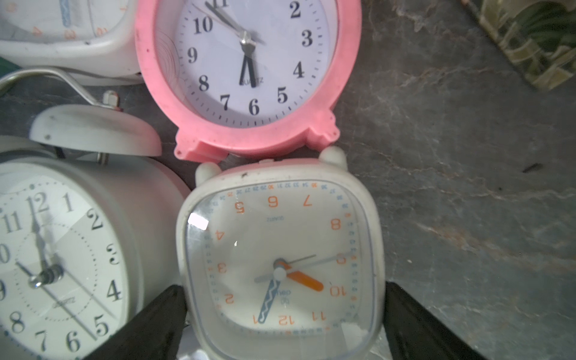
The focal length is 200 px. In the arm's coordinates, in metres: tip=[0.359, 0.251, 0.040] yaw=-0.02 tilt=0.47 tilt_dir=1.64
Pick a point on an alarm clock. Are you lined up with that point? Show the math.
Alarm clock: at (70, 215)
Where the gripper would land: (285, 263)
Offset right in the image ≈ -0.100 m
Offset up in the image ≈ 0.035 m
Image right, in the arm's axes = (cos(yaw), sin(yaw)) = (cos(-0.02), sin(-0.02)) = (1.000, -0.020)
Image up, in the arm's axes = (-sin(yaw), cos(yaw)) = (0.020, 1.000)
Move = offset right · image right + offset up · image up = -0.100 · (1.000, -0.020) + 0.035 · (0.020, 1.000) = (-0.099, 0.037) m
Goal = tip + move = (0.359, 0.251) + (-0.099, 0.037) = (0.260, 0.288) m
Distance to move = √((-0.099)² + 0.037²) = 0.106 m
Lined up (within 0.02 m)? 0.106 ≥ 0.02, so no
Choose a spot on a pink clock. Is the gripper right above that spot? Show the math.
Pink clock: at (247, 65)
Where the gripper would land: (285, 263)
Offset right in the image ≈ -0.019 m
Offset up in the image ≈ 0.106 m
Image right, in the arm's axes = (cos(yaw), sin(yaw)) = (cos(-0.02), sin(-0.02)) = (1.000, -0.020)
Image up, in the arm's axes = (-sin(yaw), cos(yaw)) = (0.020, 1.000)
Move = offset right · image right + offset up · image up = -0.019 · (1.000, -0.020) + 0.106 · (0.020, 1.000) = (-0.017, 0.106) m
Goal = tip + move = (0.359, 0.251) + (-0.017, 0.106) = (0.342, 0.357) m
Distance to move = √((-0.017)² + 0.106²) = 0.107 m
Lined up (within 0.02 m)? 0.107 ≥ 0.02, so no
